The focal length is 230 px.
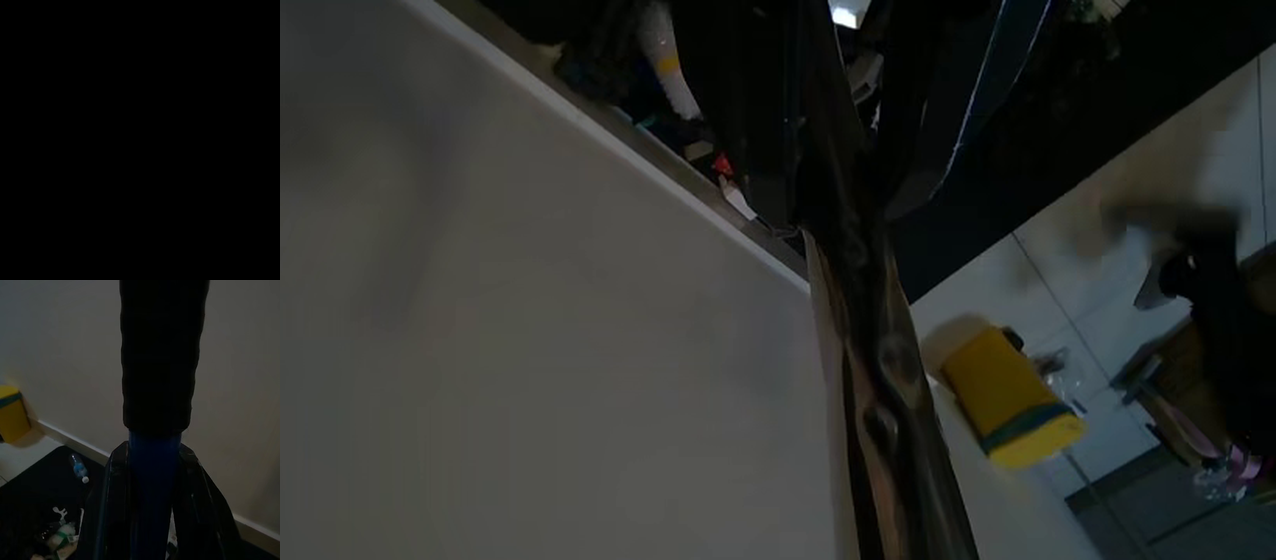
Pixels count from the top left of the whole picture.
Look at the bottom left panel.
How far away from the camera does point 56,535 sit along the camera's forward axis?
75.1 centimetres

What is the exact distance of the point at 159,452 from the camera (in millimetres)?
71

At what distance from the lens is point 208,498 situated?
0.070 meters

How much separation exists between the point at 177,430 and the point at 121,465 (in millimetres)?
24

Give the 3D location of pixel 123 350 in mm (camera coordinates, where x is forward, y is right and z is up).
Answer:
(64, -5, 19)

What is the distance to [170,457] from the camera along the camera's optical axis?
0.240 ft

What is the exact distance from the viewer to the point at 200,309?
0.062 meters

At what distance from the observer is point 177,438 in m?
0.072

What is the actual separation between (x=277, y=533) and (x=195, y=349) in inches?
31.63

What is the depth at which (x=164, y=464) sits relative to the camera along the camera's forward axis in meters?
0.073

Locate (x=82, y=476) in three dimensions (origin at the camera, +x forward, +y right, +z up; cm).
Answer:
(94.4, -23.4, -23.0)

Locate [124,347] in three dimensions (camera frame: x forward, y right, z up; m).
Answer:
(0.063, -0.004, 0.020)

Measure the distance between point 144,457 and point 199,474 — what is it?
0.066 feet

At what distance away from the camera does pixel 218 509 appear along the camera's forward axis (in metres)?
0.068

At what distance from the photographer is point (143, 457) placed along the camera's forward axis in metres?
0.073

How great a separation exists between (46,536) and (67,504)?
0.135 meters
